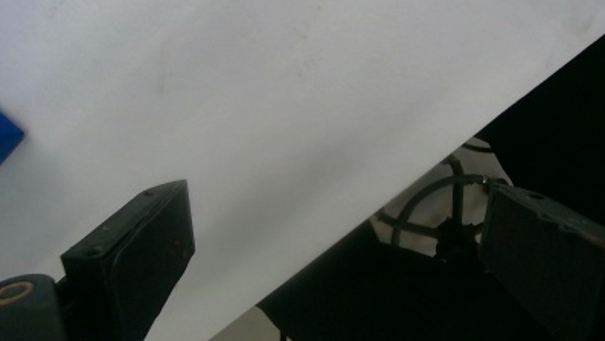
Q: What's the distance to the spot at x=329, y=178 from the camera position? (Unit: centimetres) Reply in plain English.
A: Along the camera's viewing axis, the spot at x=329, y=178 is 15.9 centimetres out.
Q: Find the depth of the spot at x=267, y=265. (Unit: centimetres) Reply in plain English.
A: In this image, the depth of the spot at x=267, y=265 is roughly 16.8 centimetres.
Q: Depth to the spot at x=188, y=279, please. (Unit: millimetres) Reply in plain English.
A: The spot at x=188, y=279 has a depth from the camera of 166 millimetres.
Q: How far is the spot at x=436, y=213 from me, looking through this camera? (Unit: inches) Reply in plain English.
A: From where the picture was taken, the spot at x=436, y=213 is about 30.1 inches away.
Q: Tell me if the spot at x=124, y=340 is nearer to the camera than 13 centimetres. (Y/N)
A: Y
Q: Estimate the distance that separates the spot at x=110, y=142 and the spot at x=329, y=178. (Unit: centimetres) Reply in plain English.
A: The real-world distance between the spot at x=110, y=142 and the spot at x=329, y=178 is approximately 10.0 centimetres.
